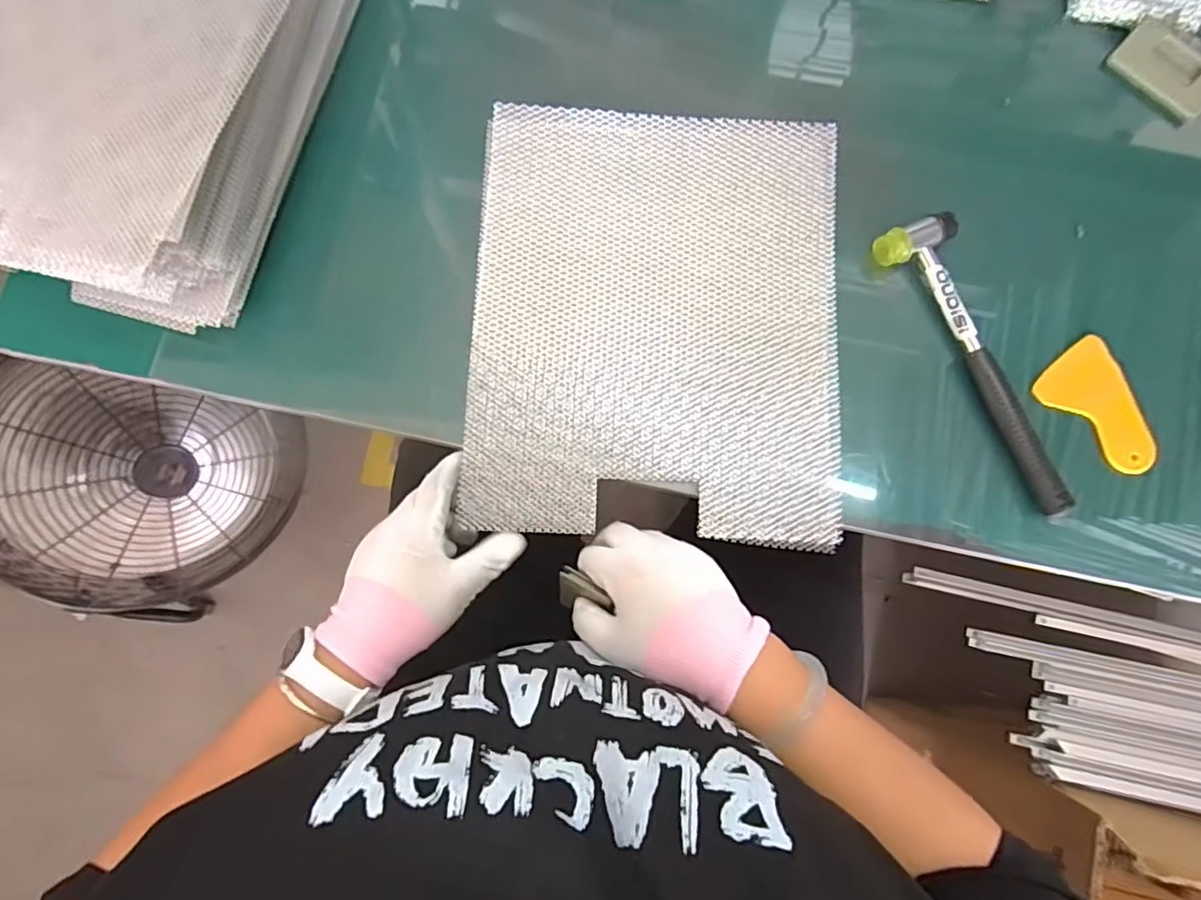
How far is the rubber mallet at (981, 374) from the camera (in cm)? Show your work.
Endpoints: (923, 217), (1050, 518)
Physical size ≈ 24.8 cm
Size in pixels = sqrt((1050 - 923)^2 + (518 - 217)^2) = 327 px
Focal length ≈ 600 px
Depth = focal length * physical size / size in pixels = 600 * 24.8 / 327 = 45.5 cm
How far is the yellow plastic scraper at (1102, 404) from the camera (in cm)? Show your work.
Endpoints: (1054, 360), (1157, 462)
Physical size ≈ 11.1 cm
Size in pixels = sqrt((1157 - 1054)^2 + (462 - 360)^2) = 145 px
Depth = focal length * physical size / size in pixels = 600 * 11.1 / 145 = 45.9 cm
